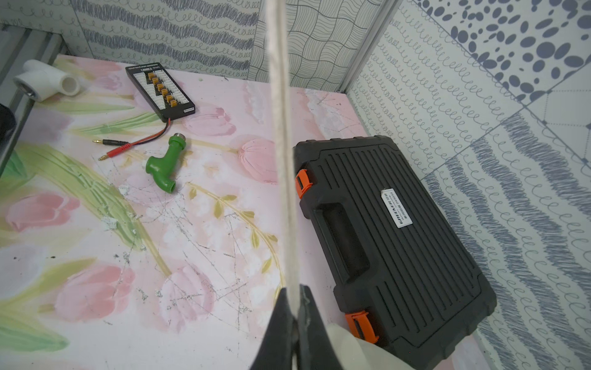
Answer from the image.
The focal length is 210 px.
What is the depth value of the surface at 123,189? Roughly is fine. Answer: ~13 inches.
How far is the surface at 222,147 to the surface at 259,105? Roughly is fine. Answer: ~6 inches.
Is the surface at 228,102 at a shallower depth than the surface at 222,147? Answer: No.
